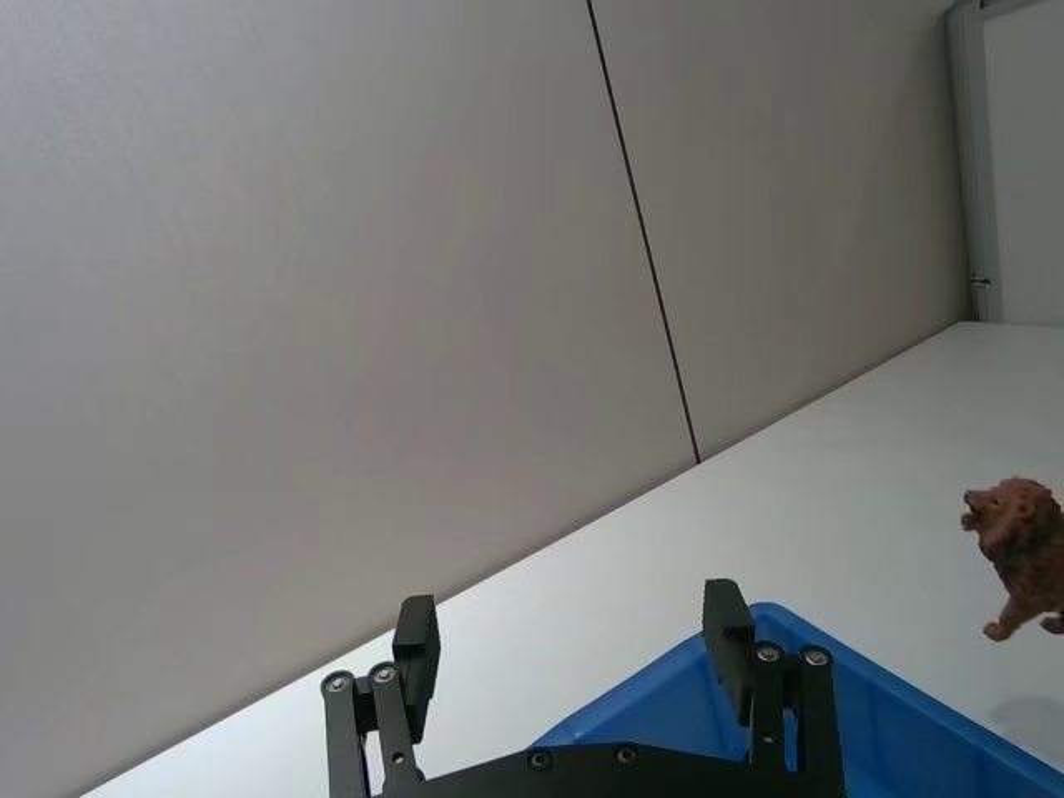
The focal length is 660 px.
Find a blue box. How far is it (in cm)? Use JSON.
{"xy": [910, 747], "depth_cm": 26.8}
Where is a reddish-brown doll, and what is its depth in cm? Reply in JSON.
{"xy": [1018, 522], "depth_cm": 24.5}
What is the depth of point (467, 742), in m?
0.392
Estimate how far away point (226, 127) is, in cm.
42.6
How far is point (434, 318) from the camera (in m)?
0.505
